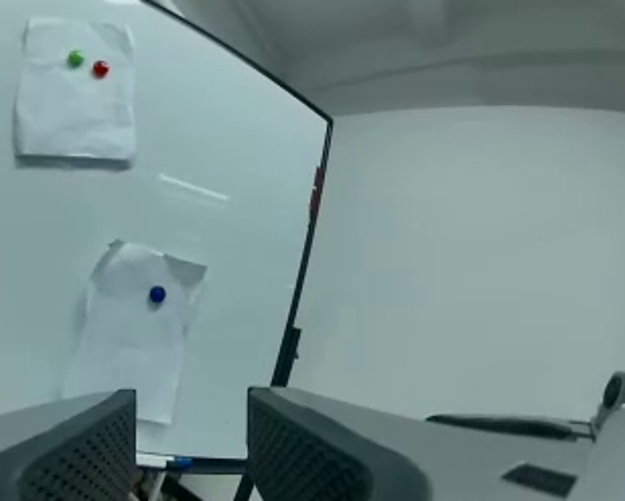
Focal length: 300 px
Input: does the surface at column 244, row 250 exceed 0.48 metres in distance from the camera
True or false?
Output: true
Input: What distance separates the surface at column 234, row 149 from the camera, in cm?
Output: Approximately 61.1 centimetres.
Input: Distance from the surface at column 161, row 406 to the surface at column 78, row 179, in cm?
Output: roughly 42.5 centimetres
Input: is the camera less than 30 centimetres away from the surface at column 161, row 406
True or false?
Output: false
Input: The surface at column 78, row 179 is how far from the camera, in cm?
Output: Its depth is about 38.2 centimetres.
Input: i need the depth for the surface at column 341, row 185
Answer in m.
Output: The depth is 1.817 metres.
